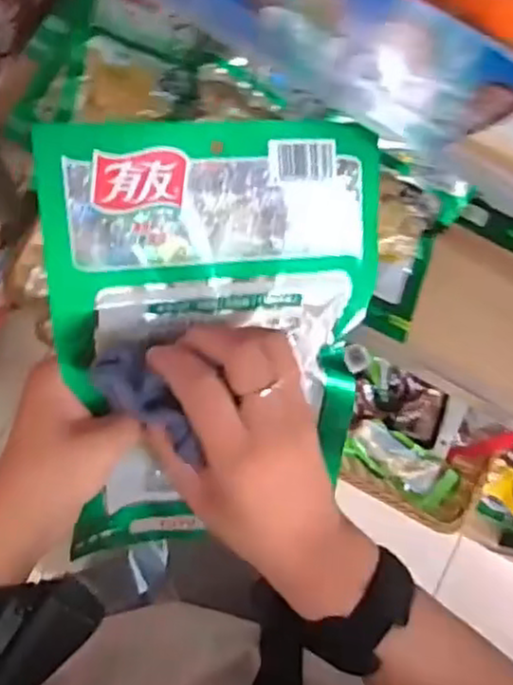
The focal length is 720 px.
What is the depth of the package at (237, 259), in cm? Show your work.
Edges: (194, 121), (194, 534)
Physical size ≈ 23.8 cm
Size in the image = 534 − 121 = 413 px
Distance from the camera = focal length × physical size ÷ size in the image = 720 × 23.8 ÷ 413 = 41.5 cm
